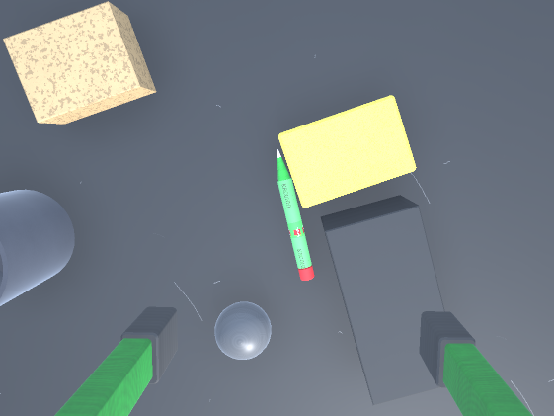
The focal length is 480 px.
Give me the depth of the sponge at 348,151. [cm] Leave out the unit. 34.4
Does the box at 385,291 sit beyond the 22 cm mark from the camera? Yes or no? Yes.
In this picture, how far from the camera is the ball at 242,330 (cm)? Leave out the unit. 35.0
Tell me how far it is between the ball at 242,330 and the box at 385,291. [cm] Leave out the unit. 10.7
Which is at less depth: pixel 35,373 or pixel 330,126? pixel 330,126
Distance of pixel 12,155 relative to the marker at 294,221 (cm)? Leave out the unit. 22.2
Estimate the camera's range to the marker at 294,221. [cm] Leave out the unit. 36.8
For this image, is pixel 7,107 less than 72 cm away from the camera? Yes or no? Yes.
